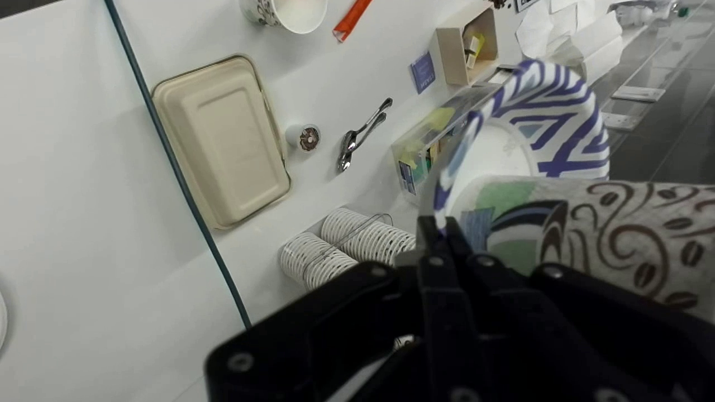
**Question:** Point (187, 195) is how far from the camera (metres)?
**Answer:** 0.512 m

**Question:** Please report the distance between the lens and point (66, 309). [metres]
**Answer:** 0.555 m

**Question:** Guess how far point (459, 51) is from the lens. [metres]
**Answer:** 0.891 m

**Question:** i need the depth for point (593, 28)
[metres]
**Answer:** 1.198 m

**Question:** So how far is point (277, 32) from point (321, 229) (metres)?
**Answer:** 0.367 m

**Question:** How far does the camera sit from point (277, 32) (metres)?
**Answer:** 0.643 m

**Question:** Give me the depth of point (321, 229). [metres]
**Answer:** 0.814 m

**Question:** What distance separates point (82, 65) from the camera (metres)?
**Answer:** 0.488 m

